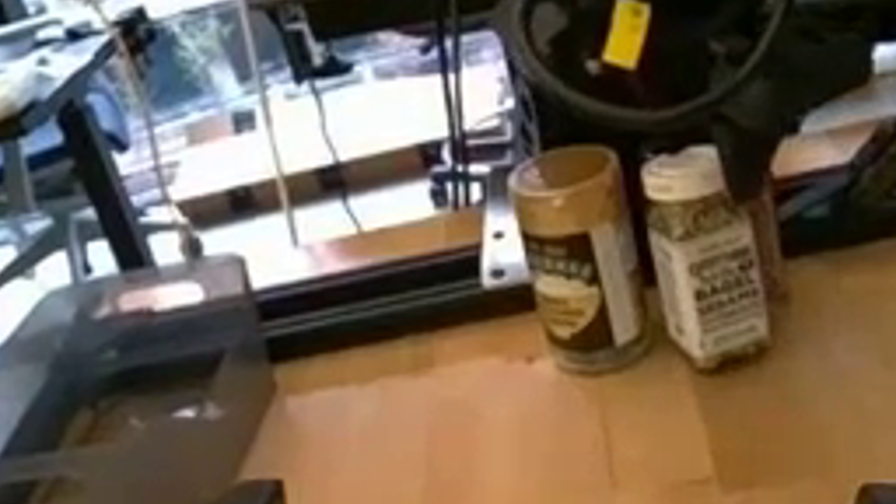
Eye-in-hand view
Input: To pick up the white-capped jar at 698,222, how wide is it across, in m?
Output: Approx. 0.050m.
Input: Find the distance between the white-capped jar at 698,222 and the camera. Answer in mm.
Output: Approx. 552mm.
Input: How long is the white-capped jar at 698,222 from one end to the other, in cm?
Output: Approx. 11.4cm.
